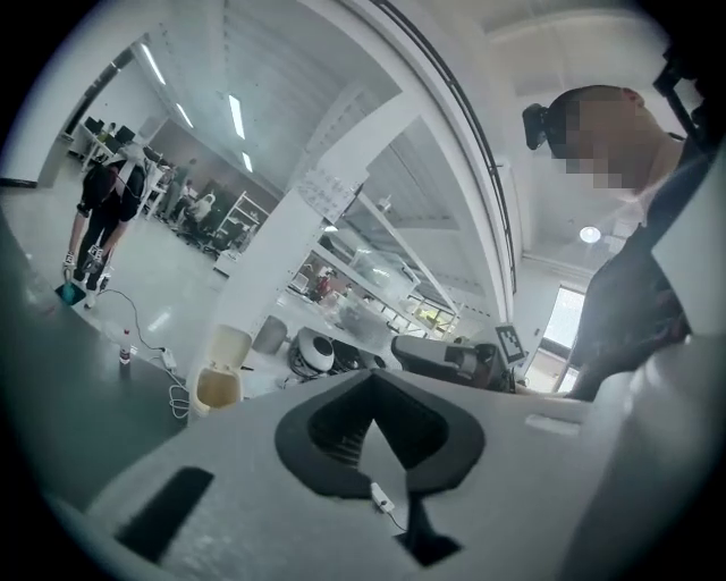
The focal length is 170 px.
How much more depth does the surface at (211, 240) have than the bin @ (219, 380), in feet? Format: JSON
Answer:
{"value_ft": 10.2}
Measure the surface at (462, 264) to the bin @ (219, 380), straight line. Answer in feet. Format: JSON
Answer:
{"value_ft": 12.3}
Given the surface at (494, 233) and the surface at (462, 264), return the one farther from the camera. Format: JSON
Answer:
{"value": "surface at (462, 264)"}
